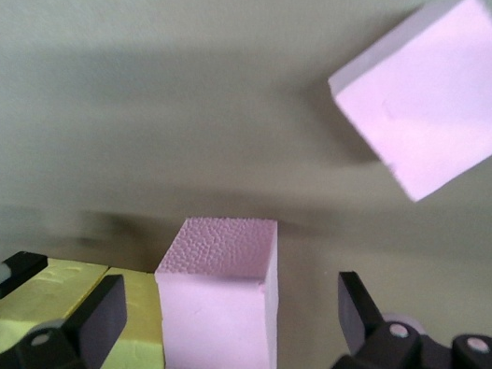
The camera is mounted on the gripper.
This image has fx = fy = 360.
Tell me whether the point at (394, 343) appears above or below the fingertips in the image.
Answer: below
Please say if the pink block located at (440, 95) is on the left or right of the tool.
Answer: right
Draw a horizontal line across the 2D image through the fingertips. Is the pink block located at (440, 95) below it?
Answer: no
